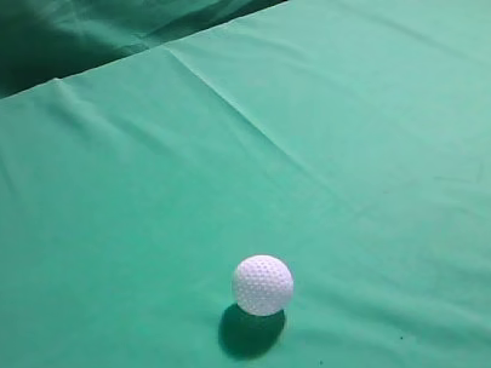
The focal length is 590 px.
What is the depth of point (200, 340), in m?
0.389
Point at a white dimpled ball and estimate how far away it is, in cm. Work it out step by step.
Pixel: (263, 283)
Opposite edges: (233, 285), (292, 285)
Size in pixels = 292 - 233 = 59 px
Actual size ≈ 3.7 cm
Depth = focal length * actual size / size in pixels = 590 * 3.7 / 59 = 37.0 cm
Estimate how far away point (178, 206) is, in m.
0.487
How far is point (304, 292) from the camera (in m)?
0.406
